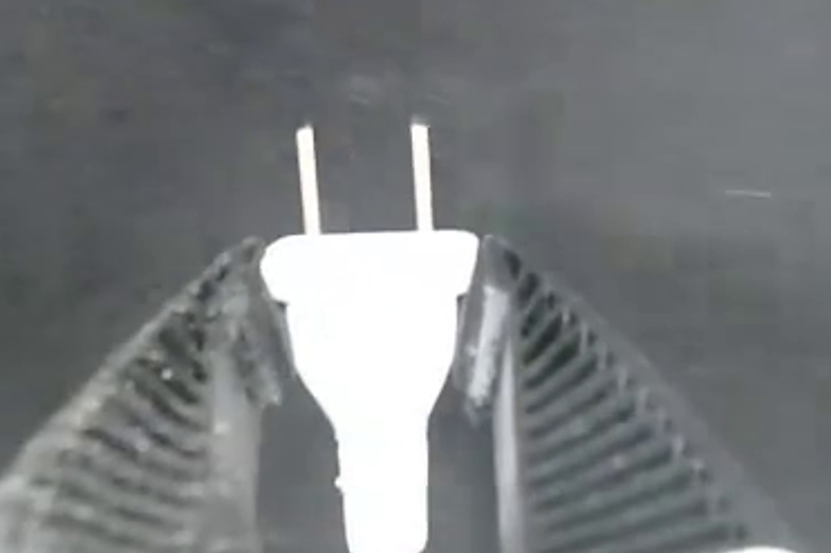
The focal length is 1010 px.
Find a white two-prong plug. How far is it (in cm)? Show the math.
Location: (370, 298)
Endpoints: (288, 325), (453, 354)
Apparent size = sqrt((453 - 288)^2 + (354 - 325)^2) = 168 px
Physical size: about 2.0 cm
Distance = focal length * physical size / apparent size = 1010 * 2.0 / 168 = 12.0 cm
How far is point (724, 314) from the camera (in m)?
0.14
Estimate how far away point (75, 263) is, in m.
0.14
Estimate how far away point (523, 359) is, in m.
0.11
